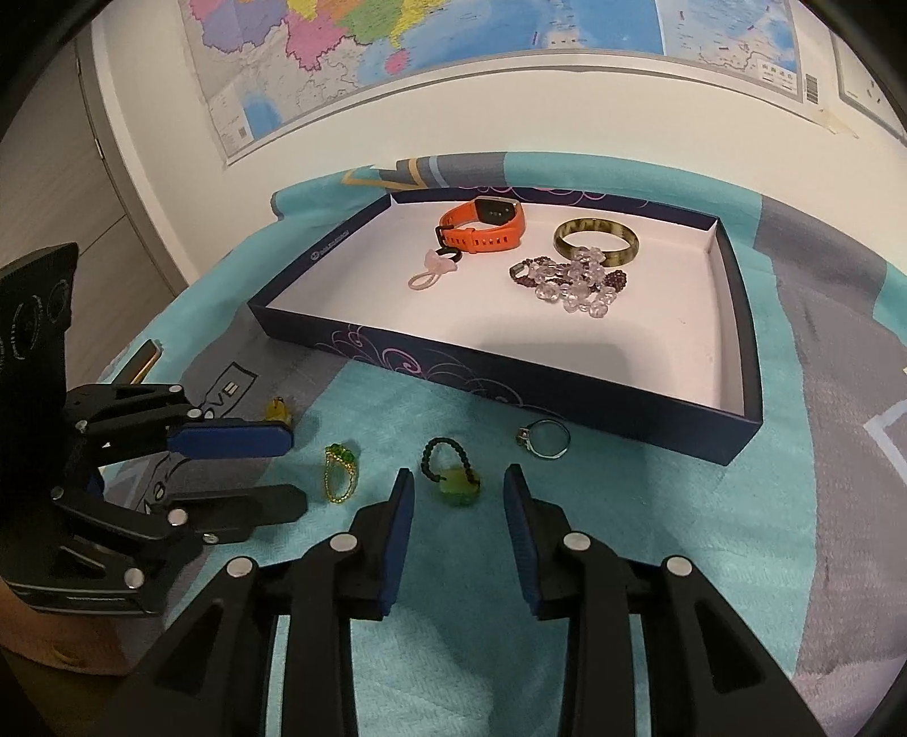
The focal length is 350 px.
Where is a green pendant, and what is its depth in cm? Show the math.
Position in the image: (454, 485)
Edge pixels: (439, 486), (479, 486)
Span in pixels = 479 - 439 = 40 px
Real span ≈ 1.5 cm
Distance = focal length × real span / span in pixels = 350 × 1.5 / 40 = 13.1 cm
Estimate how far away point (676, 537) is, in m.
0.099
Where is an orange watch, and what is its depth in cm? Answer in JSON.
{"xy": [492, 211], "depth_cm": 25.4}
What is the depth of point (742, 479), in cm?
10.2
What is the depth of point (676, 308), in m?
0.166
